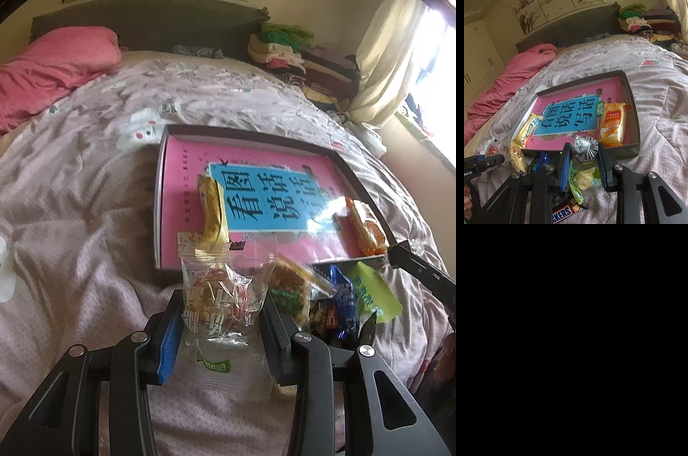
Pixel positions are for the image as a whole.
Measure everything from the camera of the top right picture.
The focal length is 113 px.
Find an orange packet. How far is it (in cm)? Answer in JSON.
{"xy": [612, 124], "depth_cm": 16.4}
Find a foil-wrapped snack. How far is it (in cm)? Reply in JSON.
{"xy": [585, 148], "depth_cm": 10.0}
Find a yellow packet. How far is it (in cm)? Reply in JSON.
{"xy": [528, 128], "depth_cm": 25.6}
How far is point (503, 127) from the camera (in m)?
0.354
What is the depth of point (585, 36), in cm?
157.9
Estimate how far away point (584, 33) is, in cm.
155.2
